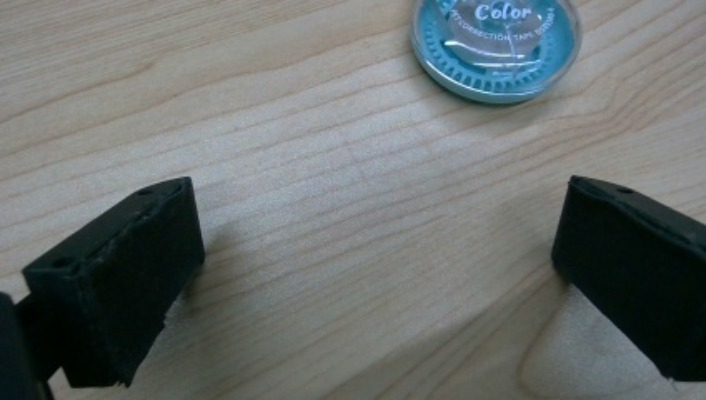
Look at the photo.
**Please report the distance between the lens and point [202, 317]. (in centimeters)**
The camera is 8.9 cm from point [202, 317].

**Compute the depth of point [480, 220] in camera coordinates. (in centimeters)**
I'd say 9.9 cm.

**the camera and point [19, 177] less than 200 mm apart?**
Yes

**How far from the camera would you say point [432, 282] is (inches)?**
Close to 3.7 in.

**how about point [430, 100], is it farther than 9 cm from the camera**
Yes

